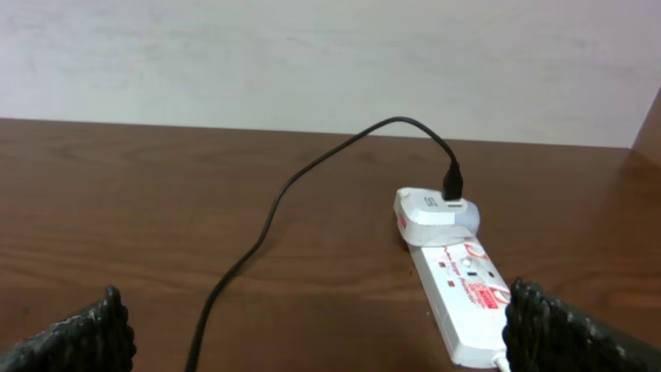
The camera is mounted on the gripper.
[request] What's the camera's distance to the spot at (591,351)? [centimetres]
[reply] 7 centimetres
[request] what is distance of the white red-marked power strip at pixel (468,284) to the camera
[centimetres]
[reply] 31 centimetres
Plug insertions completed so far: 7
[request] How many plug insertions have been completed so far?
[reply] 7 plug insertions have been completed so far.
[request] Find the depth of the spot at (83,75). [centimetres]
[reply] 55 centimetres
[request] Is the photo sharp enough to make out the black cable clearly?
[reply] Yes, it's clear enough
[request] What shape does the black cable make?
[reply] It makes a long, loose curve that arches over at one end.
[request] Estimate depth: the spot at (302,311). [centimetres]
[reply] 30 centimetres
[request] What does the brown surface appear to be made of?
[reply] Wood or wood-look laminate
